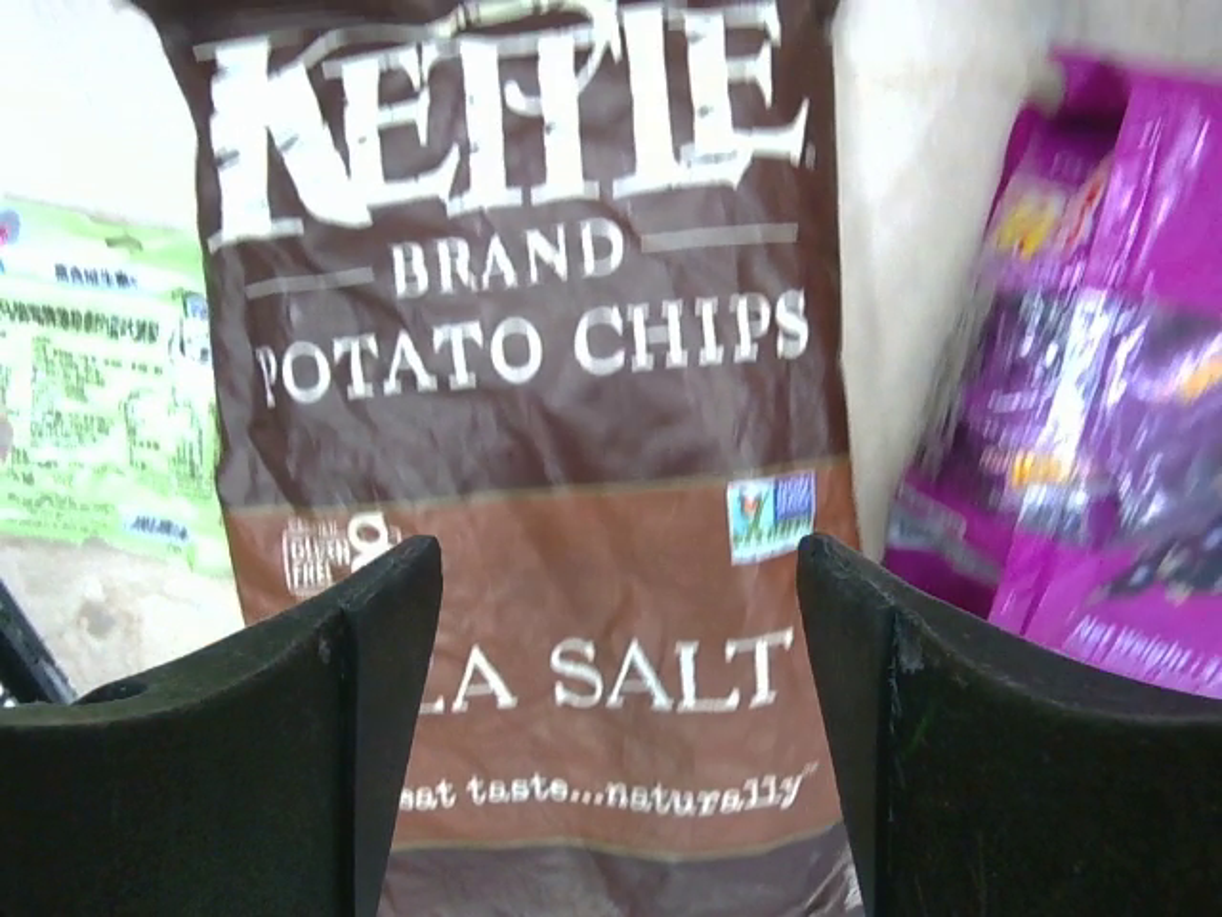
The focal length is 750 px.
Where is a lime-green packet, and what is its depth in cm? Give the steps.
Location: (107, 396)
Edge pixels: (114, 222), (114, 545)
Size in pixels = 545 - 222 = 323 px
True size ~ 9.7 cm
Depth = focal length * true size / size in pixels = 750 * 9.7 / 323 = 22.5 cm
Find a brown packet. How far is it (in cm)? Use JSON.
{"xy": [524, 249], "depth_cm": 17.1}
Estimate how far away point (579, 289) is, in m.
0.171
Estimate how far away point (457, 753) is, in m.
0.199
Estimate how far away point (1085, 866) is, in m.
0.061
